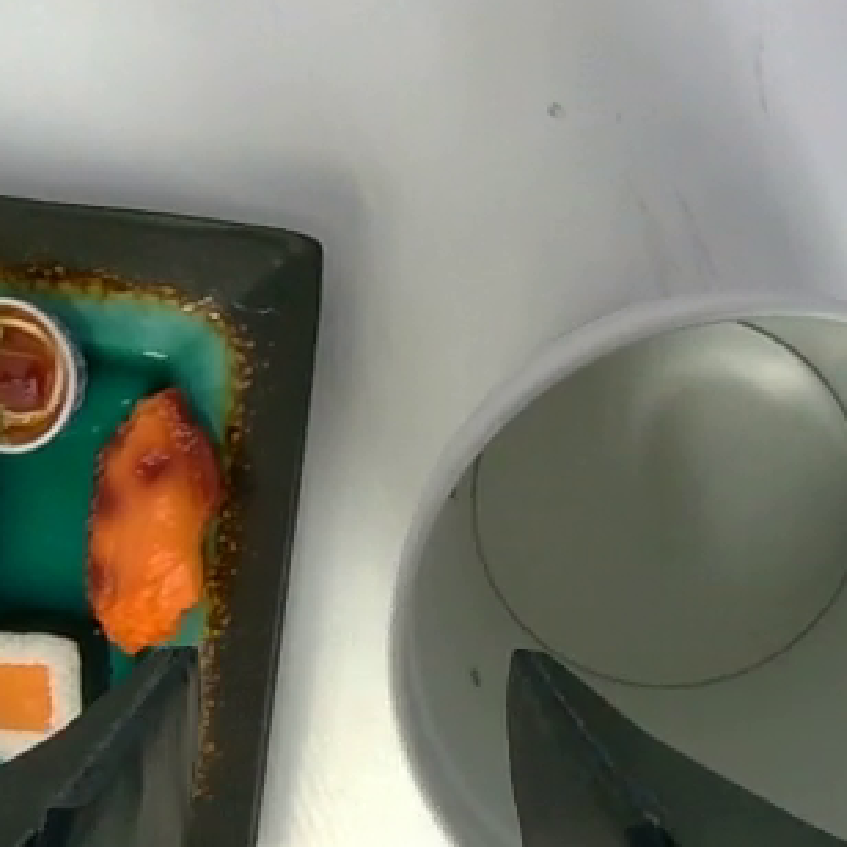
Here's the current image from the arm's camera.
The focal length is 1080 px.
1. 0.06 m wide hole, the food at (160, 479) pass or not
Yep.
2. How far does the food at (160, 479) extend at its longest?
Approx. 0.08 m.
